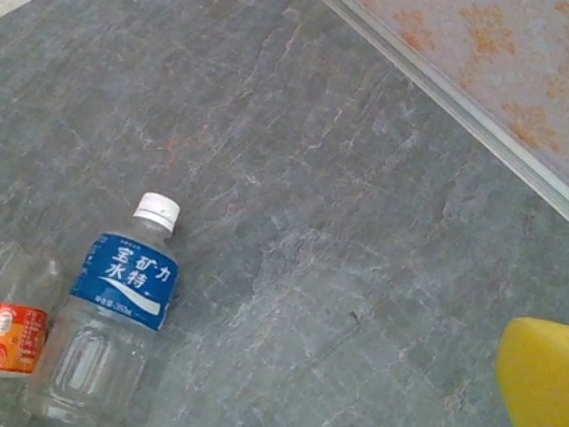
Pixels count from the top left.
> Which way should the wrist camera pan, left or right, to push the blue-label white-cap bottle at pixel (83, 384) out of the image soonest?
Right
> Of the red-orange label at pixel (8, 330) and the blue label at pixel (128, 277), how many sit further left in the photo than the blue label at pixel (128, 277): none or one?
One
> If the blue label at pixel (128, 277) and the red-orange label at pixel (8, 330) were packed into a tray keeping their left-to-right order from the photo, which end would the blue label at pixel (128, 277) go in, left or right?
Right
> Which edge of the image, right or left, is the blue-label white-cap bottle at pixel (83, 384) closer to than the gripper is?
Left
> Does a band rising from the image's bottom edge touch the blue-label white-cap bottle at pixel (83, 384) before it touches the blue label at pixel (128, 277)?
Yes
